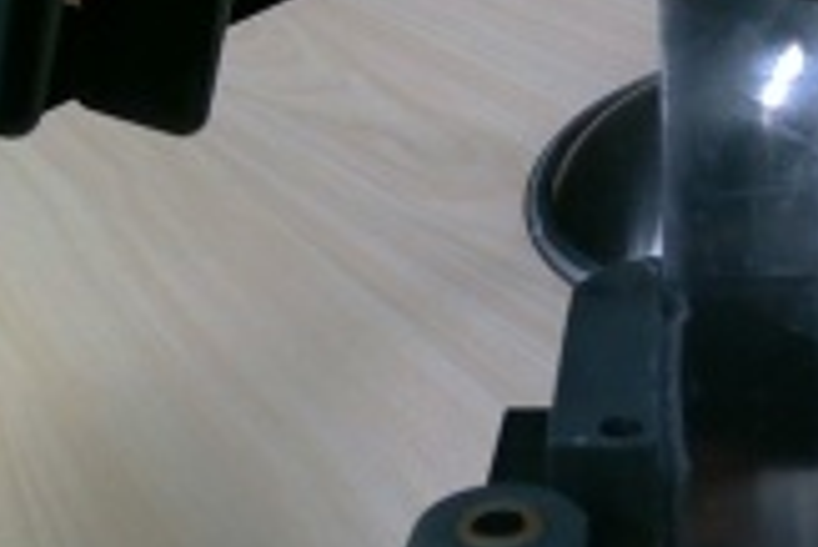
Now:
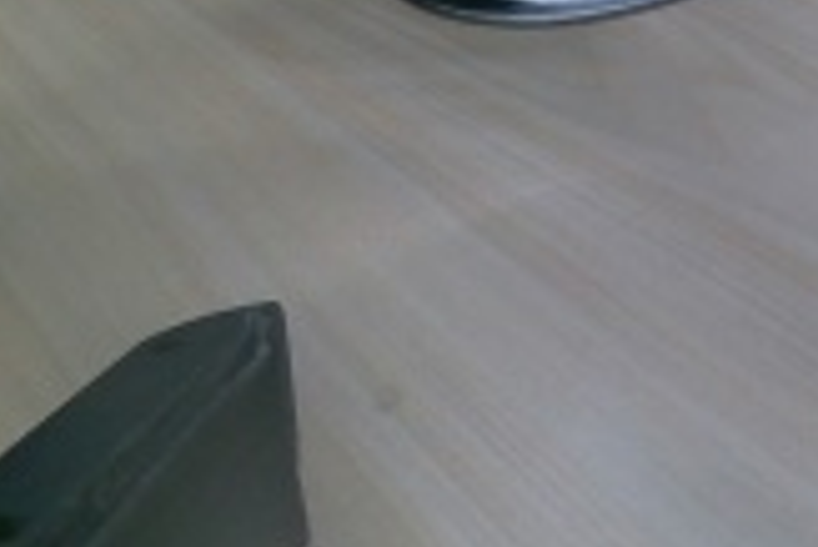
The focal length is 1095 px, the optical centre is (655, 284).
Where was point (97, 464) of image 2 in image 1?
on the gripper
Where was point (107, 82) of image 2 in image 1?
[281, 356]
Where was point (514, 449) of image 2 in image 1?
out of view
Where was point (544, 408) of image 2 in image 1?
out of view
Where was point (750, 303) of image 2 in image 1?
out of view
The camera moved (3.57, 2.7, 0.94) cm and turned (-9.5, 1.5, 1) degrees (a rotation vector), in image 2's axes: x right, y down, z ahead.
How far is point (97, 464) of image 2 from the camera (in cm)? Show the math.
Same point in image 1: it moves with the camera, so can't triangulate
Estimated depth ≈ 6.9 cm
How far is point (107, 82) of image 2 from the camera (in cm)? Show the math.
Same point in image 1: (281, 356)
Lens distortion: small
Corrected for the turn = (281, 356) rotated by (9.5, -1.5, -1) degrees = (247, 181)
Parallax in x = 247 - 107 = 140 px
Pixels from centre = 247 - 655 = -408 px
Depth = (focal length · move right - pixels from centre · move ahead) / parallax = (1095 · 3.57 - (-408) · 0.94) / 140 = (3909.15 - (-383.52)) / 140 = 4292.67 / 140 = 30.7 cm
